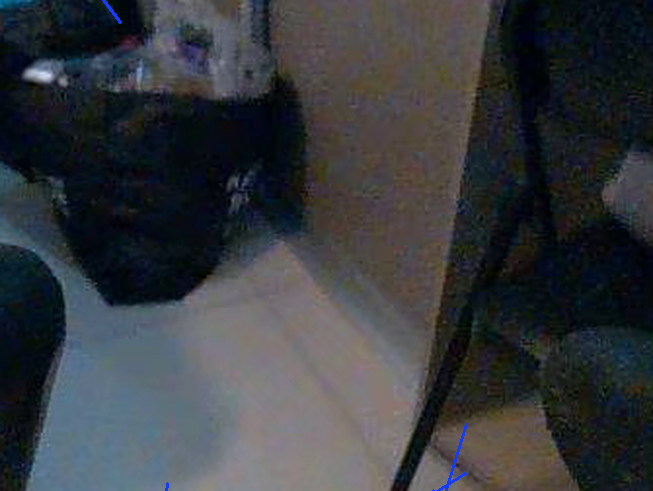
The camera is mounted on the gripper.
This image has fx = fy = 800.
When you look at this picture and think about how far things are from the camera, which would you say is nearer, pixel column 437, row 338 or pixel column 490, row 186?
Pixel column 490, row 186, I think.
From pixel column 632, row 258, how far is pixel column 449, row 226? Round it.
~20 centimetres
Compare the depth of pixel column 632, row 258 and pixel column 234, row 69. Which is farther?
Pixel column 234, row 69 lies farther out.
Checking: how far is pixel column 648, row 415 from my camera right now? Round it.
Roughly 8 centimetres.
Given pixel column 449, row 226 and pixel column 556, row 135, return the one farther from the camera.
Pixel column 449, row 226 is farther.
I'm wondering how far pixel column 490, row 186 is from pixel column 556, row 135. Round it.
Estimated: 12 centimetres.
